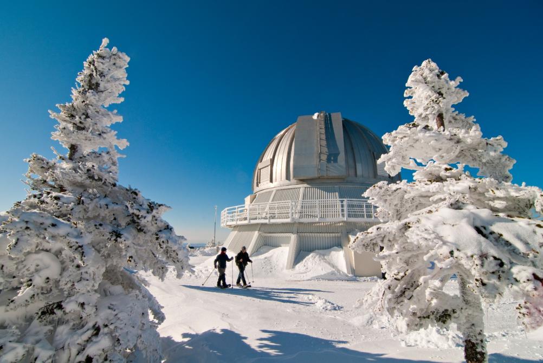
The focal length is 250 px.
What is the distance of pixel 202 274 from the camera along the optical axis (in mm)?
12914

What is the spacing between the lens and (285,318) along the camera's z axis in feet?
18.9

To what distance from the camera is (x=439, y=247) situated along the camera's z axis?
2.45 meters

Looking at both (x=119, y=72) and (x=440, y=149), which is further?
(x=119, y=72)

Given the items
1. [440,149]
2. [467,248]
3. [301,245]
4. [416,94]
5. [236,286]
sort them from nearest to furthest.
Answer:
[467,248] < [440,149] < [416,94] < [236,286] < [301,245]

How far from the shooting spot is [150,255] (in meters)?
3.72

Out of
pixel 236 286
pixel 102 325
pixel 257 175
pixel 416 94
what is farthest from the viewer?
pixel 257 175

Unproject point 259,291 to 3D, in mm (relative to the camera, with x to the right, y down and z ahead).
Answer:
(-436, 4111, 9188)

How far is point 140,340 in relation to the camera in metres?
3.16

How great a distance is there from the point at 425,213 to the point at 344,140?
16851 mm

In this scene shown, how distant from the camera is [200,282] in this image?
11.3 meters

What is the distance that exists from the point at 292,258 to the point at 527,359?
10510mm

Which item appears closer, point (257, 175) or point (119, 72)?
point (119, 72)

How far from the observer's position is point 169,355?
4004mm

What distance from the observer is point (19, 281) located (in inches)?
120

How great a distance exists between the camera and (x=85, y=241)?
3.02 metres

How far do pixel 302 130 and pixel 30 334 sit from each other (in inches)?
724

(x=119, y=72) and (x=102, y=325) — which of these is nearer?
(x=102, y=325)

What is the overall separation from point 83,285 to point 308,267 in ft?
37.0

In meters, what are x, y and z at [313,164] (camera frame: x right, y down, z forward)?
(3.03, -1.19, 17.67)

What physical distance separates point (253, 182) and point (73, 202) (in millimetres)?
18948

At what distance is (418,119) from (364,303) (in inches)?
121

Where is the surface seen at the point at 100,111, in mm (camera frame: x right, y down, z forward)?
(-3132, -1285, 4492)
